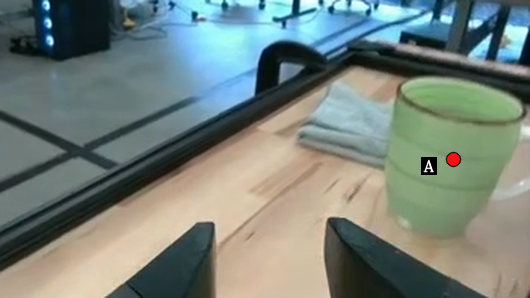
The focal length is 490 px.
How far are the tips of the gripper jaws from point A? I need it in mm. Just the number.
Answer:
262
